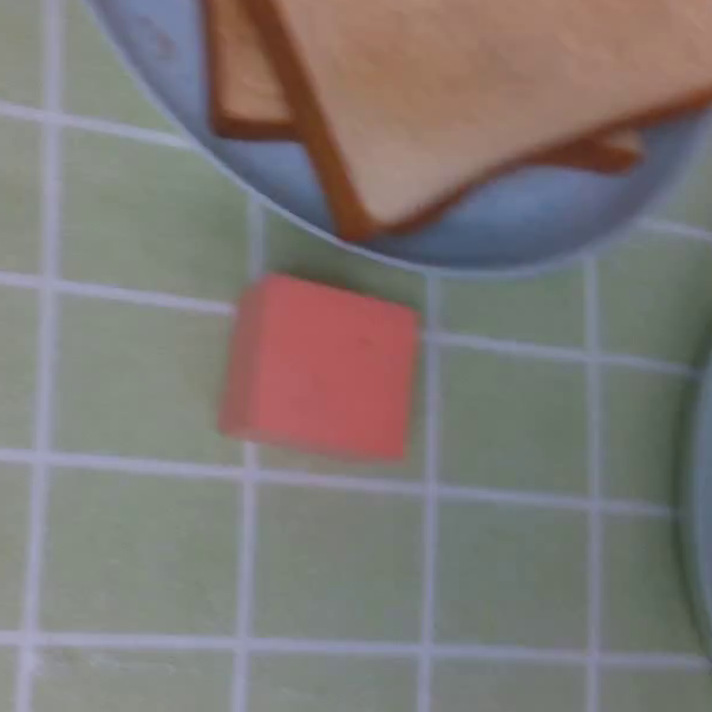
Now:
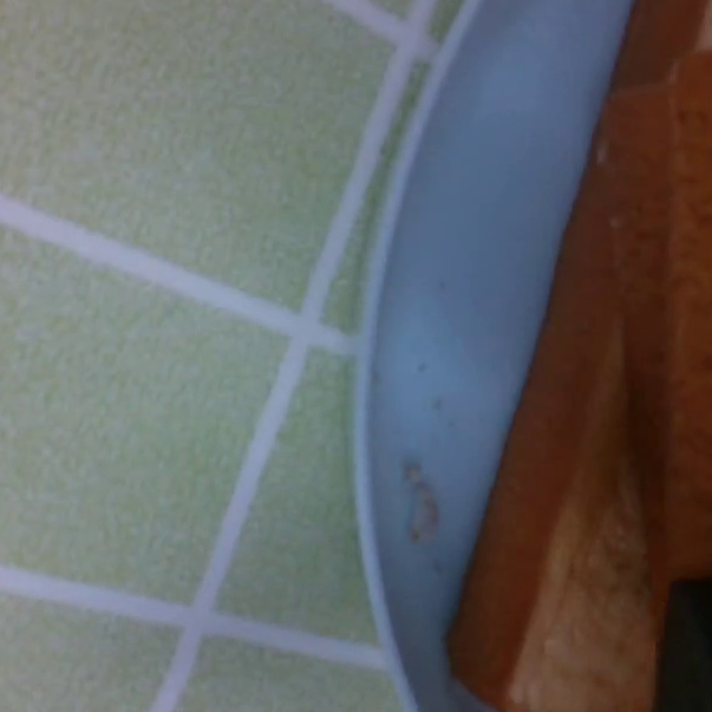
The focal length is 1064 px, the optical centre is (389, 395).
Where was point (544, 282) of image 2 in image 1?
out of view
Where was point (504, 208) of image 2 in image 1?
out of view
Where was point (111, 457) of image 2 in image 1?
out of view
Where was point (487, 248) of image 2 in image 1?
out of view
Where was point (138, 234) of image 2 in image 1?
out of view
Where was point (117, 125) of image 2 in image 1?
out of view
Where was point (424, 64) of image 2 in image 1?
out of view
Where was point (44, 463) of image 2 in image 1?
out of view
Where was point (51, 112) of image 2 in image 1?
out of view
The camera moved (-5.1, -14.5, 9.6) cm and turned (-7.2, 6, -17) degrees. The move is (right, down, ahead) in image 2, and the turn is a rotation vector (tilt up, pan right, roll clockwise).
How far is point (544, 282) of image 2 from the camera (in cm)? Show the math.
Match in image 1: out of view, so can't triangulate
Depth ≈ 15.2 cm
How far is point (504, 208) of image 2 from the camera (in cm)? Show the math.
Match in image 1: out of view, so can't triangulate
Depth ≈ 14.7 cm
